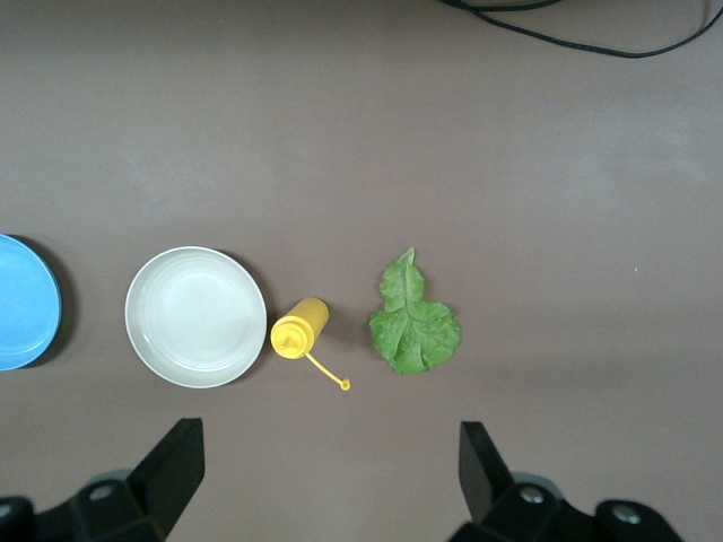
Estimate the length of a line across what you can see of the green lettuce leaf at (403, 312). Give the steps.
True span ≈ 13.7 cm
Edge pixels: (383, 279), (435, 365)
Apparent span = √((435 - 383)² + (365 - 279)²) = 100 px
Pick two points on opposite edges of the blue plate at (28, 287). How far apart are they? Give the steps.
True span ≈ 15.7 cm
Edge pixels: (30, 250), (30, 363)
Apparent span = 363 - 250 = 113 px
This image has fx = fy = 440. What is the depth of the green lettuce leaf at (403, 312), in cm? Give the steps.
Distance = focal length × true span / apparent span = 440 × 13.7 / 100 = 60.3 cm
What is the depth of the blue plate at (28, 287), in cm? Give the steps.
Distance = focal length × true span / apparent span = 440 × 15.7 / 113 = 61.1 cm
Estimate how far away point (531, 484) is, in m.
0.11
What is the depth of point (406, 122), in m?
0.58
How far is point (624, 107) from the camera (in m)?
0.56
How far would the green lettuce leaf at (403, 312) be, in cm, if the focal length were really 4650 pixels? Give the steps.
Distance = focal length × true span / apparent span = 4650 × 13.7 / 100 = 637.0 cm
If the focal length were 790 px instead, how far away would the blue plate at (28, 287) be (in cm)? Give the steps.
Distance = focal length × true span / apparent span = 790 × 15.7 / 113 = 109.8 cm
